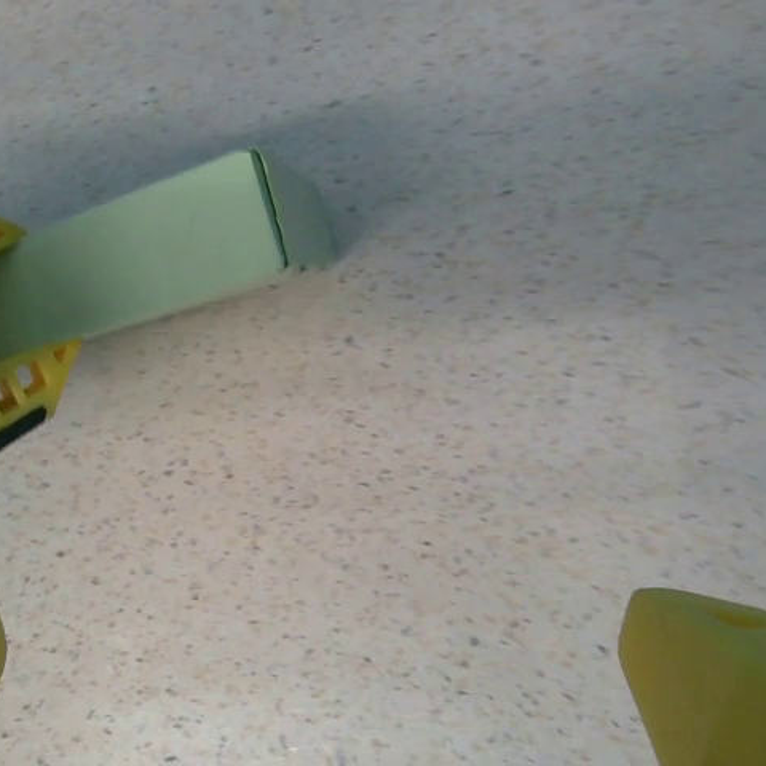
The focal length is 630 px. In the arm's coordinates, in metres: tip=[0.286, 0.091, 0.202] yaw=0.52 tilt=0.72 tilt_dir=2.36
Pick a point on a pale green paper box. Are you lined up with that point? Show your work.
Pale green paper box: pixel (131, 265)
Where the gripper would land if it went straight down: (409, 561)
Error right in the image ≈ -0.080 m
Error up in the image ≈ 0.101 m
Image right, in the arm's axes = (cos(yaw), sin(yaw)) = (cos(0.52), sin(0.52)) = (0.868, 0.497)
Image up, in the arm's axes = (-sin(yaw), cos(yaw)) = (-0.497, 0.868)
Move = error right * image right + error up * image up = -0.080 * (0.868, 0.497) + 0.101 * (-0.497, 0.868) = (-0.120, 0.048) m
Goal = tip + move = (0.286, 0.091) + (-0.120, 0.048) = (0.166, 0.139) m
Distance to move = sqrt((-0.120)^2 + 0.048^2) = 0.129 m
Lined up (within 0.02 m)? 0.129 >= 0.02, so no
